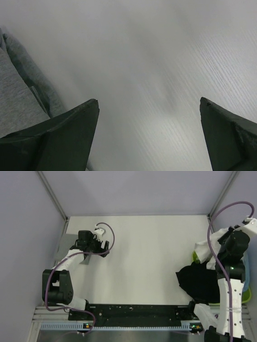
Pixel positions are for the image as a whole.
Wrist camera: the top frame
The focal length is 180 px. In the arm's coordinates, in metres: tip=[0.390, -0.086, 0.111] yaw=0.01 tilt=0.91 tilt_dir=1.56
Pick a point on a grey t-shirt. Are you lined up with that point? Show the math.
Grey t-shirt: pixel (18, 100)
Spot straight below the gripper: (147, 97)
Error right in the picture ~ -0.148 m
Error up in the picture ~ -0.002 m
Picture right, in the arm's axes = (cos(yaw), sin(yaw)) = (cos(0.01), sin(0.01)) = (1.000, 0.010)
Picture up, in the arm's axes = (-sin(yaw), cos(yaw)) = (-0.010, 1.000)
Move = error right * picture right + error up * picture up = -0.148 * (1.000, 0.010) + (-0.002) * (-0.010, 1.000) = (-0.148, -0.003) m
New position = tip + move = (0.390, -0.086) + (-0.148, -0.003) = (0.242, -0.089) m
Distance to move = sqrt((-0.148)**2 + (-0.003)**2) = 0.148 m
Lined up (within 0.02 m)? 0.148 >= 0.02, so no
